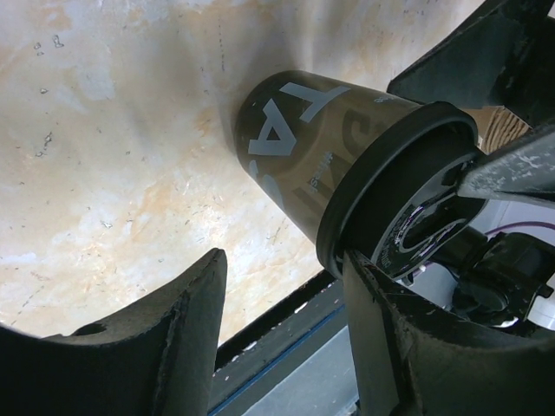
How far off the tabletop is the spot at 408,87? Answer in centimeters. Its height is 5.2 cm.
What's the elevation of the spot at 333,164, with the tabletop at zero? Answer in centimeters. Its height is 8.1 cm.
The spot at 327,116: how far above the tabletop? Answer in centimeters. Its height is 6.2 cm.
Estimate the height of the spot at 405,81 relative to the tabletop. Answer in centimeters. It's 5.1 cm up.
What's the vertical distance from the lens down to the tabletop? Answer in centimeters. It's 16.3 cm up.
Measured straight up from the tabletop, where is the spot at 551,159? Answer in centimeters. It's 13.5 cm up.
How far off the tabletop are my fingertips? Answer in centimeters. I'd estimate 8.5 cm.
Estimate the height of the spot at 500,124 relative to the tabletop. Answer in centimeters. It's 4.4 cm up.
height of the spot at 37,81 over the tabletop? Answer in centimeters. It's 0.0 cm up.
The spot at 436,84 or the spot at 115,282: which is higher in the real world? The spot at 436,84 is higher.
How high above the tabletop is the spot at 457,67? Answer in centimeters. It's 6.5 cm up.
